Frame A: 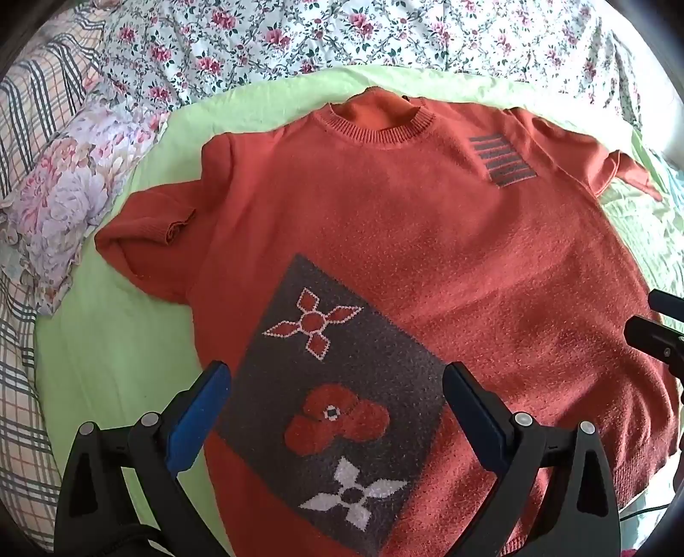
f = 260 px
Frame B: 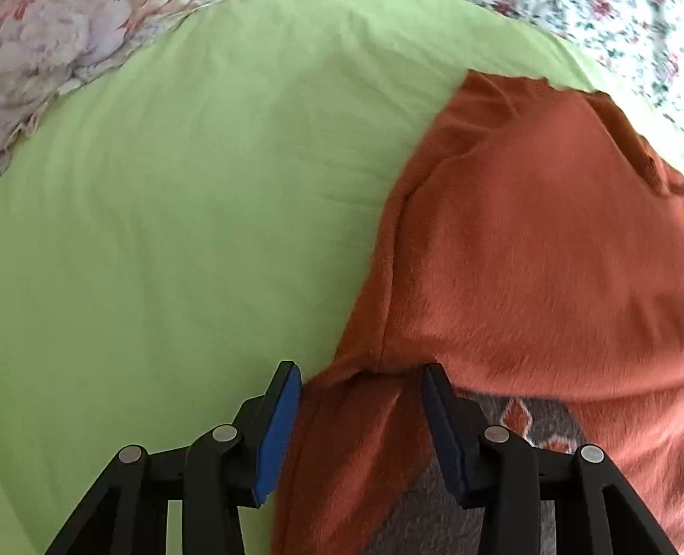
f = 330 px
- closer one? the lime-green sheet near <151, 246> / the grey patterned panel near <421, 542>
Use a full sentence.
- Of the grey patterned panel near <421, 542> and the lime-green sheet near <151, 246>, the one nearer the lens is the grey patterned panel.
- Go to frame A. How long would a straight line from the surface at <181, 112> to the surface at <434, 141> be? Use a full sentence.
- The surface at <434, 141> lies at a distance from the surface at <181, 112> of about 19.6 inches.
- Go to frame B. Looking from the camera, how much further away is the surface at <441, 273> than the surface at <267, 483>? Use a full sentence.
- The additional distance from the camera to the surface at <441, 273>, beyond the surface at <267, 483>, is 2.5 inches.
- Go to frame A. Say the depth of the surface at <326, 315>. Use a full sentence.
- Looking through the camera, the surface at <326, 315> is about 8.5 inches away.
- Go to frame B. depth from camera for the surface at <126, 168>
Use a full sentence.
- The surface at <126, 168> has a depth from the camera of 7.4 inches.
